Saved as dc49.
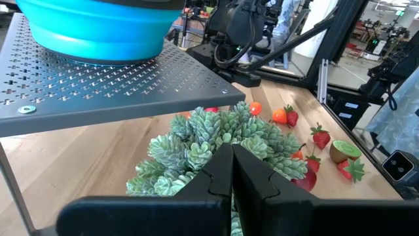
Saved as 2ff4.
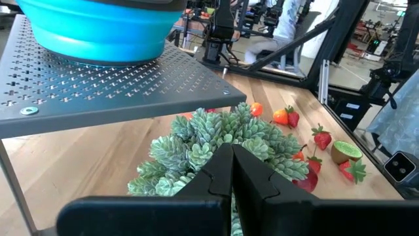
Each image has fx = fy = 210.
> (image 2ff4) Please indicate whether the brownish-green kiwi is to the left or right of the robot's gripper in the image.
Right.
